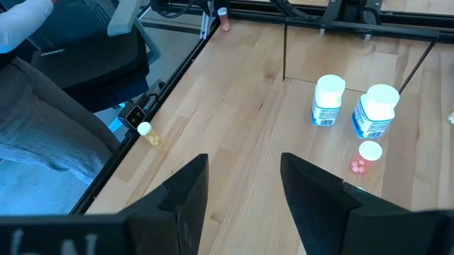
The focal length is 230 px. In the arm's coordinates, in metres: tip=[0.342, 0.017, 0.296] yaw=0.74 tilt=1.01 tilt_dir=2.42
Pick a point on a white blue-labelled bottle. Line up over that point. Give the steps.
White blue-labelled bottle: pixel (330, 88)
Going straight down, the gripper lands at: (266, 254)
Error right in the picture ≈ 0.119 m
Error up in the picture ≈ 0.199 m
Picture right, in the arm's axes = (cos(yaw), sin(yaw)) = (cos(0.74), sin(0.74)) = (0.738, 0.674)
Picture up, in the arm's axes = (-sin(yaw), cos(yaw)) = (-0.674, 0.738)
Move = error right × picture right + error up × picture up = 0.119 × (0.738, 0.674) + 0.199 × (-0.674, 0.738) = (-0.046, 0.227) m
New position = tip + move = (0.342, 0.017) + (-0.046, 0.227) = (0.296, 0.244) m
Distance to move = √((-0.046)² + 0.227²) = 0.232 m
Lined up before moving (within 0.02 m)? 0.232 ≥ 0.02, so no
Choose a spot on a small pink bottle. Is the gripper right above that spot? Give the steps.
Small pink bottle: pixel (369, 153)
Going straight down, the gripper lands at: (266, 254)
Error right in the picture ≈ 0.150 m
Error up in the picture ≈ 0.101 m
Picture right, in the arm's axes = (cos(yaw), sin(yaw)) = (cos(0.74), sin(0.74)) = (0.738, 0.674)
Picture up, in the arm's axes = (-sin(yaw), cos(yaw)) = (-0.674, 0.738)
Move = error right × picture right + error up × picture up = 0.150 × (0.738, 0.674) + 0.101 × (-0.674, 0.738) = (0.043, 0.176) m
New position = tip + move = (0.342, 0.017) + (0.043, 0.176) = (0.385, 0.193) m
Distance to move = √(0.043² + 0.176²) = 0.181 m
Lined up (within 0.02 m)? 0.181 ≥ 0.02, so no
